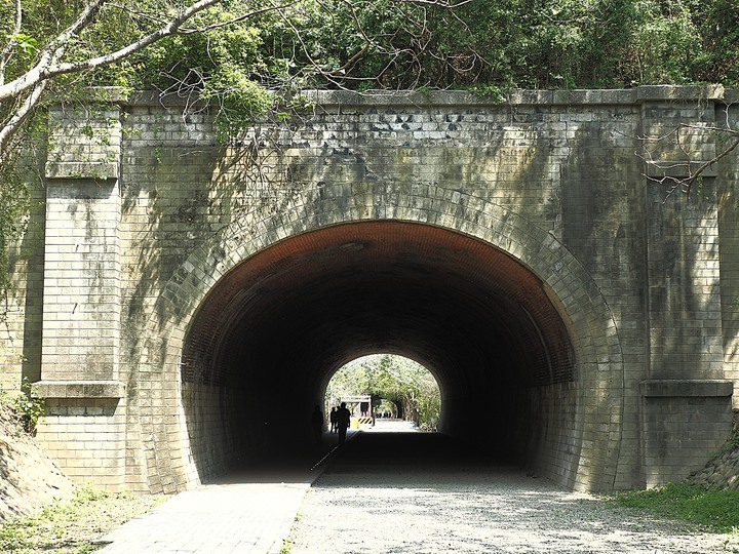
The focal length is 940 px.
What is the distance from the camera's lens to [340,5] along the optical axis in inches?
615

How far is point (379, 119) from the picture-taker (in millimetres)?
14953

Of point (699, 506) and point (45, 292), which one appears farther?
point (45, 292)

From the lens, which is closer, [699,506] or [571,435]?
[699,506]

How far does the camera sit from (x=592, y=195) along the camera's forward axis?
1484cm

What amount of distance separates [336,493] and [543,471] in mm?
4461

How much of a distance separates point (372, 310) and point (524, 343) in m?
7.44

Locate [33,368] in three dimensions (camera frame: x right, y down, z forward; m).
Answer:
(-5.20, 1.42, 14.57)

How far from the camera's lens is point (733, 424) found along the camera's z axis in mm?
14250

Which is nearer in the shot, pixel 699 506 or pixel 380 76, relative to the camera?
pixel 699 506

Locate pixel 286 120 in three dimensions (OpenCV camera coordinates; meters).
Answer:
(-1.31, -2.48, 14.90)

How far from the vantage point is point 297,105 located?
1445 centimetres

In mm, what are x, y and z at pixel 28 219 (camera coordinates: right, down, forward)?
(-5351, -909, 14766)

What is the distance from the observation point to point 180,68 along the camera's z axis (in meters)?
15.0

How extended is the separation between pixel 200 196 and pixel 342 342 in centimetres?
1722

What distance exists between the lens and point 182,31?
411 inches

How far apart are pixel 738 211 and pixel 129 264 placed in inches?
378

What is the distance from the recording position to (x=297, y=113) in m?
14.8

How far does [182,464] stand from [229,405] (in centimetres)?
418

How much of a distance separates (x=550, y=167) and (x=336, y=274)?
5876mm

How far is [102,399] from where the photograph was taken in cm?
1416
